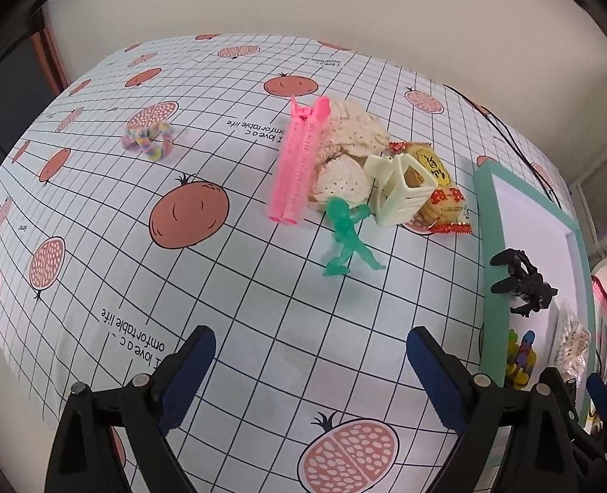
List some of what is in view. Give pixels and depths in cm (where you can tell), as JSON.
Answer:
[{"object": "pink hair roller", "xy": [298, 160], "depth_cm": 16.6}, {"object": "yellow snack packet", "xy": [439, 188]}, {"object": "cream toy basket", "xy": [399, 192], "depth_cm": 15.3}, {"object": "fruit-print tablecloth", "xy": [238, 305], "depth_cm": 15.6}, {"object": "pastel braided ring", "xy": [149, 139]}]

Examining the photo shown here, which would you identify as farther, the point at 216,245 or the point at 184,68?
the point at 184,68

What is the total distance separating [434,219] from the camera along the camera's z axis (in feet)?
0.58

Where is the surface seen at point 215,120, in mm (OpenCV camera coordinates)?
(-96, -138, 235)

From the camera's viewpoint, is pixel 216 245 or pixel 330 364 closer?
pixel 330 364

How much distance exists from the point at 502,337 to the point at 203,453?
0.733 ft

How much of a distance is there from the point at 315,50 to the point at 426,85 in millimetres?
200

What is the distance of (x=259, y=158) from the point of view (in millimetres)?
211

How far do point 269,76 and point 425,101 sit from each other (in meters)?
0.23

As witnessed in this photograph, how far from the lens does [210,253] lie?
17.0cm

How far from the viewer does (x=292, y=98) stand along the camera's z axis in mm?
176

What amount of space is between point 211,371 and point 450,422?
0.444 feet

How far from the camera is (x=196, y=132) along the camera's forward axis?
0.23 m

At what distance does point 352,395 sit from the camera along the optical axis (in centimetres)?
13.6

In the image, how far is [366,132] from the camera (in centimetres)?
17.9

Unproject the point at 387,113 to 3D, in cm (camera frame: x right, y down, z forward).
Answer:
(10.2, -16.6, 26.4)

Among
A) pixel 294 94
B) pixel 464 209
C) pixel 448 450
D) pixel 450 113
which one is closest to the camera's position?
pixel 448 450

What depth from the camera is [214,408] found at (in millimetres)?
125
